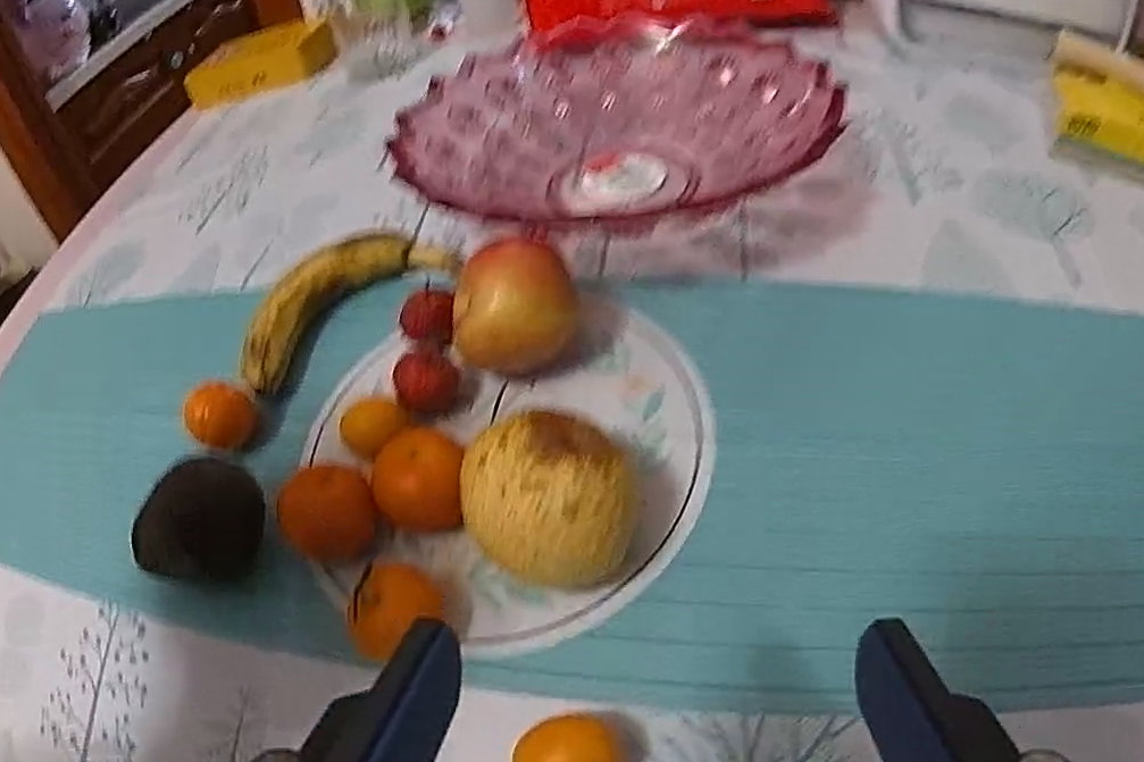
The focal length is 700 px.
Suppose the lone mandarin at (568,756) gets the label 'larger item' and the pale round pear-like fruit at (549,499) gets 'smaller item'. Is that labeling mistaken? yes
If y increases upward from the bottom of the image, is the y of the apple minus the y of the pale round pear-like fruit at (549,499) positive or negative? positive
